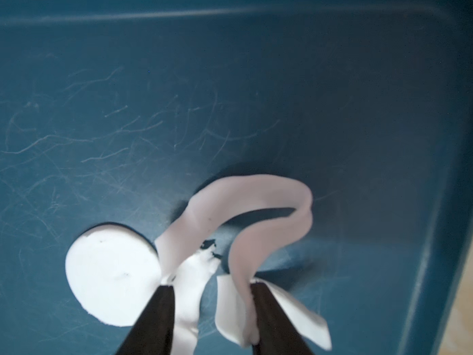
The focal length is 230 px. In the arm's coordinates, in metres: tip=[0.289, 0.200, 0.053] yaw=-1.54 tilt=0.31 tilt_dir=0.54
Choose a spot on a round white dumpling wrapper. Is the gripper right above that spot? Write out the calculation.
Round white dumpling wrapper: pixel (112, 261)
Going straight down, the gripper lands at: (219, 256)
Offset right in the picture: about -0.064 m
Offset up in the picture: about -0.008 m
Picture right, in the arm's axes = (cos(yaw), sin(yaw)) = (cos(-1.54), sin(-1.54)) = (0.031, -1.000)
Picture up, in the arm's axes = (-sin(yaw), cos(yaw)) = (1.000, 0.031)
Move = offset right * picture right + offset up * picture up = -0.064 * (0.031, -1.000) + (-0.008) * (1.000, 0.031) = (-0.010, 0.064) m
Target = tip + move = (0.289, 0.200) + (-0.010, 0.064) = (0.279, 0.264) m
Distance to move = sqrt((-0.010)^2 + 0.064^2) = 0.065 m
Lined up (within 0.02 m)? 0.065 >= 0.02, so no
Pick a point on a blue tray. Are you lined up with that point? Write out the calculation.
Blue tray: pixel (67, 106)
Going straight down, the gripper lands at: (219, 256)
Offset right in the picture: about -0.085 m
Offset up in the picture: about 0.076 m
Picture right, in the arm's axes = (cos(yaw), sin(yaw)) = (cos(-1.54), sin(-1.54)) = (0.031, -1.000)
Picture up, in the arm's axes = (-sin(yaw), cos(yaw)) = (1.000, 0.031)
Move = offset right * picture right + offset up * picture up = -0.085 * (0.031, -1.000) + 0.076 * (1.000, 0.031) = (0.073, 0.087) m
Target = tip + move = (0.289, 0.200) + (0.073, 0.087) = (0.362, 0.287) m
Distance to move = sqrt(0.073^2 + 0.087^2) = 0.114 m
Lined up (within 0.02 m)? 0.114 >= 0.02, so no
